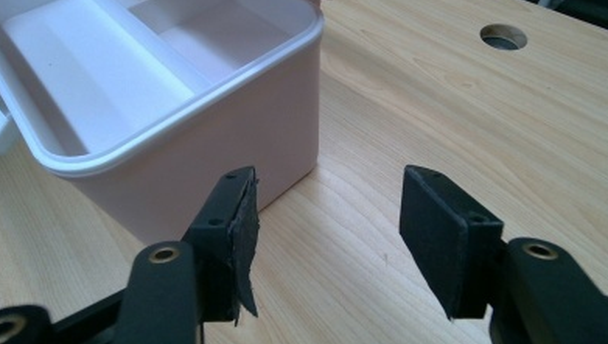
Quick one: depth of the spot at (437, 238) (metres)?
0.084
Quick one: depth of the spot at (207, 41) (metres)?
0.221
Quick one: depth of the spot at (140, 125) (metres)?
0.180
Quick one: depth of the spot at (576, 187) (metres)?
0.264
